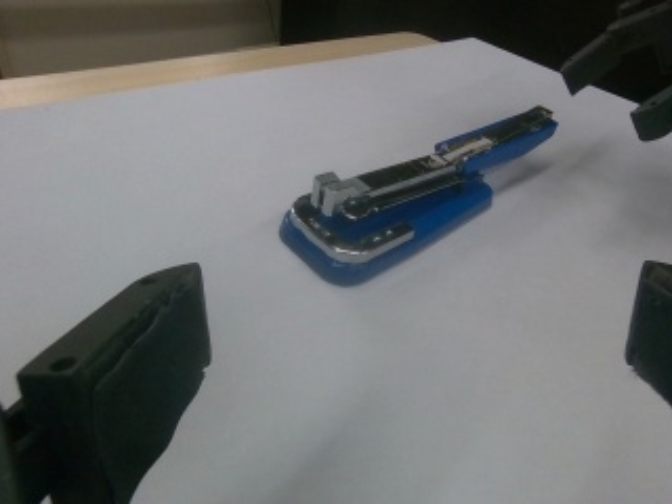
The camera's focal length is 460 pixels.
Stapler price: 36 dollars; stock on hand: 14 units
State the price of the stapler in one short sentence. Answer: The stapler costs 36 dollars.
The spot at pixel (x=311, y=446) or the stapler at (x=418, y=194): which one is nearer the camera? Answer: spot at pixel (x=311, y=446)
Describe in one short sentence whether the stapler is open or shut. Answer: The stapler is open, with its top cover flipped back.
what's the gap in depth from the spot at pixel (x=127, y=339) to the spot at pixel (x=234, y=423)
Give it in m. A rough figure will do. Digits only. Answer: 0.09
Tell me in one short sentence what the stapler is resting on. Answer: The stapler is on a white surface.
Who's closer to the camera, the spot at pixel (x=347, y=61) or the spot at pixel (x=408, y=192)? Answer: spot at pixel (x=408, y=192)
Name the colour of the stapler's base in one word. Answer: Blue
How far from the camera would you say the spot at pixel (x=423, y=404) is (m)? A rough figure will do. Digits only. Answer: 0.17
